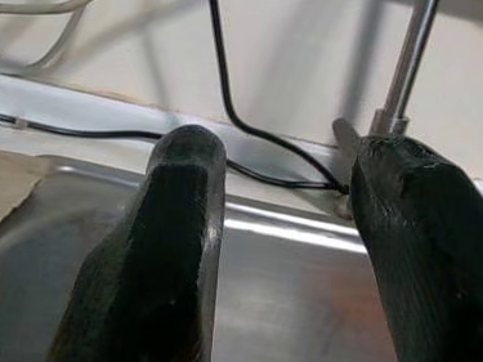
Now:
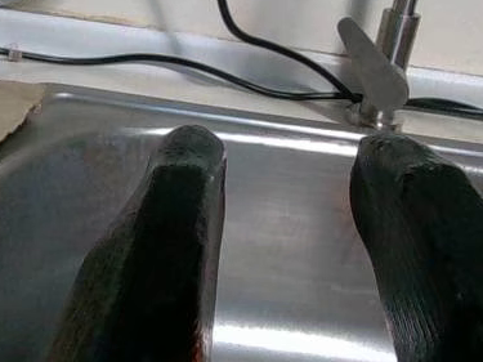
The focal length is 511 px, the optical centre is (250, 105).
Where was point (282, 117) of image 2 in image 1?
[272, 205]
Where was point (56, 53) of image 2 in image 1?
[60, 124]
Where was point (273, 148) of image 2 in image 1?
[263, 237]
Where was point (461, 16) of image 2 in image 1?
[447, 119]
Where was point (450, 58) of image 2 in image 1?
hidden
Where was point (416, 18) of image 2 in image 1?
[405, 121]
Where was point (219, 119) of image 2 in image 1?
hidden
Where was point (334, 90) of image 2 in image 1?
[324, 181]
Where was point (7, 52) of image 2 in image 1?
[13, 120]
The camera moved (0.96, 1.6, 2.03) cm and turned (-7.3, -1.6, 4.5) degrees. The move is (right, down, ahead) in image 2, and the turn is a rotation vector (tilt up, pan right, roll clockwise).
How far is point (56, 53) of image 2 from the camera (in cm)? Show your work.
Same point in image 1: (60, 124)
Lens distortion: small
With the camera's turn undone = (60, 124) rotated by (7.3, 1.6, -4.5) degrees = (75, 73)
Parallax in y = 73 − 53 = 20 px
Pixels from centre = 73 − 105 = -32 px
Depth = (focal length × move down − pixels from centre × move ahead) / parallax = (511 × 1.6 − (-32) × 2.03) / 20 = (817.6 − (-64.96)) / 20 = 882.56 / 20 = 44.1 cm
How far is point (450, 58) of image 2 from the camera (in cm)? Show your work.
Same point in image 1: hidden, so can't triangulate
Depth by eye ≈ 45.7 cm
